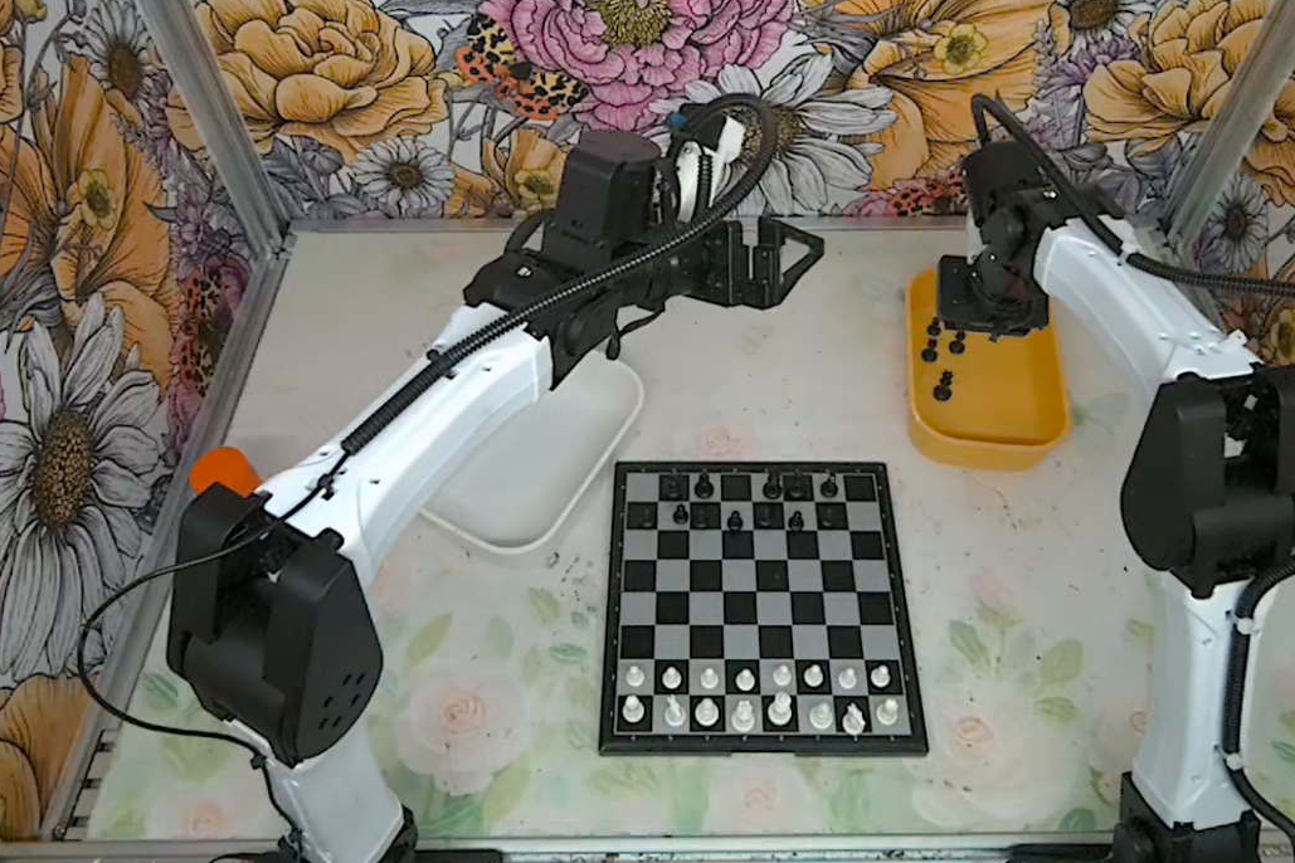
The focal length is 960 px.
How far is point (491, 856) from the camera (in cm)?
76.7
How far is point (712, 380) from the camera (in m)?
1.090
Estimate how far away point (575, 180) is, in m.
0.619
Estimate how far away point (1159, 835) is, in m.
0.659
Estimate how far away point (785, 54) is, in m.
1.098
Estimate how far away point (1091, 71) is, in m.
1.120
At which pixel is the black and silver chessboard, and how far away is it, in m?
(753, 608), 0.894 m
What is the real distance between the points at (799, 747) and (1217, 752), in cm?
33.0
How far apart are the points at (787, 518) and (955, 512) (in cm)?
17.8
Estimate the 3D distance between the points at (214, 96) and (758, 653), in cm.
86.2
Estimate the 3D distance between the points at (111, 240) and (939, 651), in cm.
89.3
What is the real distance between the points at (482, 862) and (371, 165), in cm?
81.4
